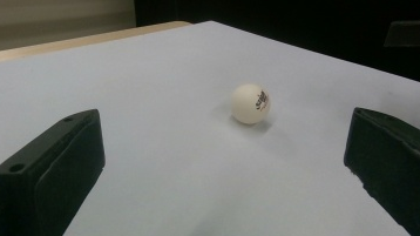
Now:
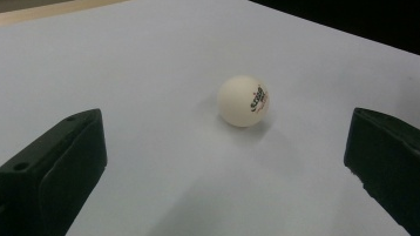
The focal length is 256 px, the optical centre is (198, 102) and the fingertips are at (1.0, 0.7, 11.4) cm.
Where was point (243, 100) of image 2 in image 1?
[249, 100]
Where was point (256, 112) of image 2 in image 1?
[260, 110]
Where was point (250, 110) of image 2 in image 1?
[255, 108]
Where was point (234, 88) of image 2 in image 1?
[242, 92]
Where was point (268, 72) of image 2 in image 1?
[270, 86]
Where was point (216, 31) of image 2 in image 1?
[225, 56]
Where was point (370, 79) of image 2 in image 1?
[356, 92]
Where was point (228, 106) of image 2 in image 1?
[237, 106]
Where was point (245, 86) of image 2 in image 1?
[251, 90]
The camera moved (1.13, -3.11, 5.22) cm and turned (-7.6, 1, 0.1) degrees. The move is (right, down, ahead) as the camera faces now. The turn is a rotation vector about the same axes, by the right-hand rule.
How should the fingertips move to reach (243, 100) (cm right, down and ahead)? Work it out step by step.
Match in image 1: (249, 100)
Lens distortion: small
Without the rotation = (249, 100) rotated by (7.6, -1, -0.1) degrees = (245, 66)
Parallax in y = 66 - 100 = -34 px
Pixels from centre = 66 - 102 = -36 px
Depth = (focal length * move down - pixels from centre * move ahead) / parallax = (256 * (-3.11) - (-36) * 5.22) / (-34) = (-796.16 - (-187.92)) / (-34) = -608.24 / (-34) = 17.9 cm
Right of the camera = (x - centre x) * depth / focal length = (243 - 198) * 17.9 / 256 = 3.1 cm
Down from the camera = (y - centre y) * depth / focal length = (100 - 102) * 17.9 / 256 = -0.1 cm
From the fingertips = (right, down, depth) - fingertips = (3.1, -0.1, 17.9) - (1.0, 0.7, 11.4) = (2.1, -0.8, 6.5) cm
Is that point where the fingertips would close? no
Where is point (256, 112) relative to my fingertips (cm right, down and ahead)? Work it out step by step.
Match in image 1: (260, 110)
Lens distortion: small
Without the rotation = (260, 110) rotated by (7.6, -1, -0.1) degrees = (256, 76)
Parallax in y = 76 - 112 = -36 px
Pixels from centre = 76 - 102 = -26 px
Depth = (focal length * move down - pixels from centre * move ahead) / parallax = (256 * (-3.11) - (-26) * 5.22) / (-36) = (-796.16 - (-135.72)) / (-36) = -660.44 / (-36) = 18.3 cm
Right of the camera = (x - centre x) * depth / focal length = (256 - 198) * 18.3 / 256 = 4.1 cm
Down from the camera = (y - centre y) * depth / focal length = (112 - 102) * 18.3 / 256 = 0.7 cm
From the fingertips = (right, down, depth) - fingertips = (4.1, 0.7, 18.3) - (1.0, 0.7, 11.4) = (3.1, 0.0, 6.9) cm
Is that point where the fingertips would close? no
